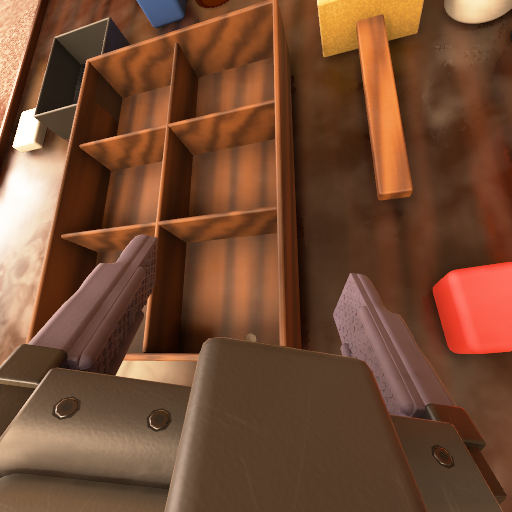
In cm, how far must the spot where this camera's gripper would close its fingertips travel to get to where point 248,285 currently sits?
11.5

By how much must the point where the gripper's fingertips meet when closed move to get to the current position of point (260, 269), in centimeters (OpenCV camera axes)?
(0.6, 0.0, 11.5)

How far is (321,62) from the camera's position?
0.325 m

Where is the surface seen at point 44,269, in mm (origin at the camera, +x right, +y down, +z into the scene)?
(-187, 12, 274)

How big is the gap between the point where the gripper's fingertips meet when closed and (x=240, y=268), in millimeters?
121

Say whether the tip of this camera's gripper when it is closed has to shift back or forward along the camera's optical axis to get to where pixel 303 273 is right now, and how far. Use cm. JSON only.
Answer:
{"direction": "forward", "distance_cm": 10.8}

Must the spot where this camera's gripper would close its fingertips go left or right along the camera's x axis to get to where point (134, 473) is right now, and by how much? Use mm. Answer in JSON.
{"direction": "left", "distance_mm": 18}

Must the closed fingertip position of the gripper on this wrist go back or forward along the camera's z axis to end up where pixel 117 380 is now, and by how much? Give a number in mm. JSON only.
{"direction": "back", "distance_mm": 91}

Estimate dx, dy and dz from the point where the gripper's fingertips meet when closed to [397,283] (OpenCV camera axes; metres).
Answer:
(0.112, 0.010, 0.083)

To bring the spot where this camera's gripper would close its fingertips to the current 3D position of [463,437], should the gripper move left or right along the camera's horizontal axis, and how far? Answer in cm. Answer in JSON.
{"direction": "right", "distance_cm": 5.7}

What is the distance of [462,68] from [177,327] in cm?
34.3

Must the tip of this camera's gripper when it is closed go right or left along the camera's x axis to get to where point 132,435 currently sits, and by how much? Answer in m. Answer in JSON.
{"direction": "left", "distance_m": 0.021}

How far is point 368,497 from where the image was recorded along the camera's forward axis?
3.7 cm

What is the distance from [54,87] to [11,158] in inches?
4.78

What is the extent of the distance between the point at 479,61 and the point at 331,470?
0.360 meters

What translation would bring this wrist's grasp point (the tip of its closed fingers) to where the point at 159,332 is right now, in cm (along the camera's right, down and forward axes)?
(-7.5, 5.0, 9.0)

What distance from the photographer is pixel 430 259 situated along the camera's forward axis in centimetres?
23.9

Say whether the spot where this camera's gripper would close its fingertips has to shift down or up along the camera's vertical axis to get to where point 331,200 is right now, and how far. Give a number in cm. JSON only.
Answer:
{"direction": "up", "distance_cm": 6.1}

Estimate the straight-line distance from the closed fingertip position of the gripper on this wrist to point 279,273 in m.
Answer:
0.054

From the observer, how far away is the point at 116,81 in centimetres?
37.1
